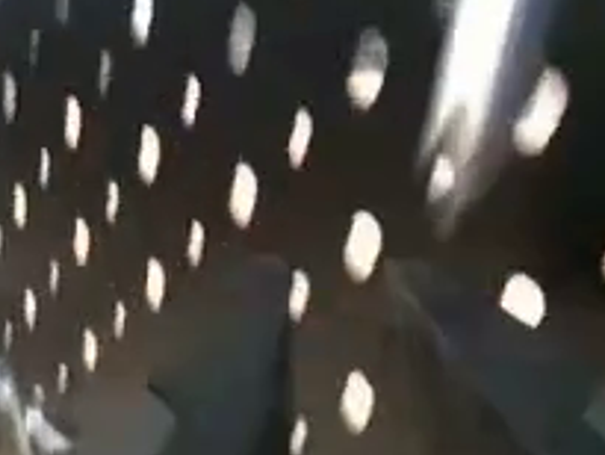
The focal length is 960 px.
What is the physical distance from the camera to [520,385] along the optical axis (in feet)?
0.254

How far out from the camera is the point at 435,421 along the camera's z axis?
0.096 metres

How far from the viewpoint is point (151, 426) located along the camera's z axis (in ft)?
0.223

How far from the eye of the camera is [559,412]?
72 millimetres

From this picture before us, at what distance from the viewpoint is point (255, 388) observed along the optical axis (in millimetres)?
75

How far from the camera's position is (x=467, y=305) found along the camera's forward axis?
0.304ft
